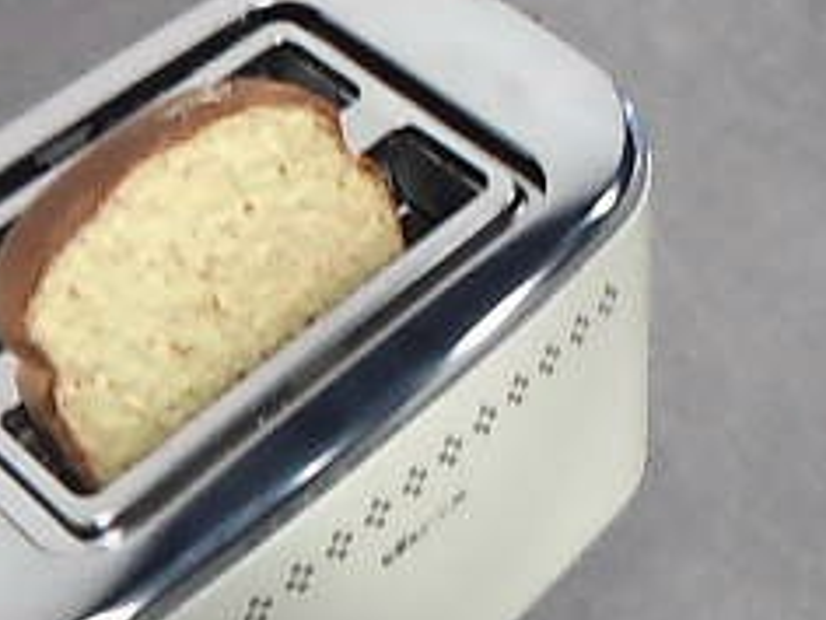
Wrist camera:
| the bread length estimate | 10.0 cm |
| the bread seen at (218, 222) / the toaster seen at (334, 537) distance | 8.4 cm |
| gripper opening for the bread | 6.7 cm |
